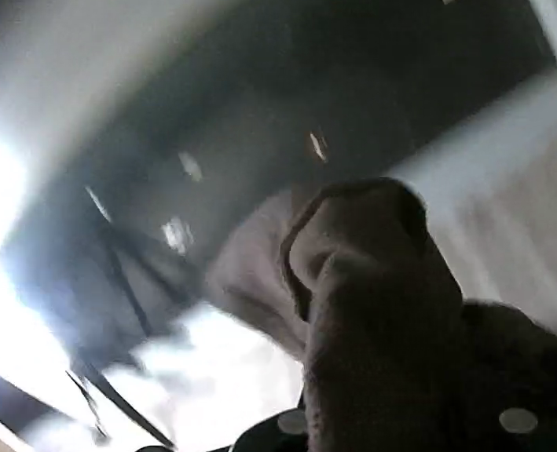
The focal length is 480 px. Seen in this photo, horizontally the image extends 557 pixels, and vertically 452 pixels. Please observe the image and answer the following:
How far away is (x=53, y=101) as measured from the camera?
442 mm

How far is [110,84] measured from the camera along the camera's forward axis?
1.491ft

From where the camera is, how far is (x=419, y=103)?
1.748 feet

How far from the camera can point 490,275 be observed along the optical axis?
16.07 inches

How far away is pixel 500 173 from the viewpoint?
47.1 cm

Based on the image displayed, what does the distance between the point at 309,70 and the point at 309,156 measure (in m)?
0.106

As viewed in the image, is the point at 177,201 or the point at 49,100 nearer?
the point at 49,100

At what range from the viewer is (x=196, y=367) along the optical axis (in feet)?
2.119

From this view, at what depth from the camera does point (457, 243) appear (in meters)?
0.459

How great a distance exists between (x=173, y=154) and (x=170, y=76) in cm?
9.5

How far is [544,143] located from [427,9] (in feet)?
0.640

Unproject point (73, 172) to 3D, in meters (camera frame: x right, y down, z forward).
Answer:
(-0.247, -0.059, 0.537)

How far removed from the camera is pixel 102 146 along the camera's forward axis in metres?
0.526

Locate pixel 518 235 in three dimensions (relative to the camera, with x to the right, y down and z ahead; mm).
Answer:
(222, 10, 412)

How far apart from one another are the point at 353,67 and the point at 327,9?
0.238 ft

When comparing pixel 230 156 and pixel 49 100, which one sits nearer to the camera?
pixel 49 100

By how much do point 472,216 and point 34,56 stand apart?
1.553 feet

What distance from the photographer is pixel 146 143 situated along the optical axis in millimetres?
536

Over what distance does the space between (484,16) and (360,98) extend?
172 mm

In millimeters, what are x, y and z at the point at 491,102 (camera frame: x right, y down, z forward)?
(255, -152, 534)
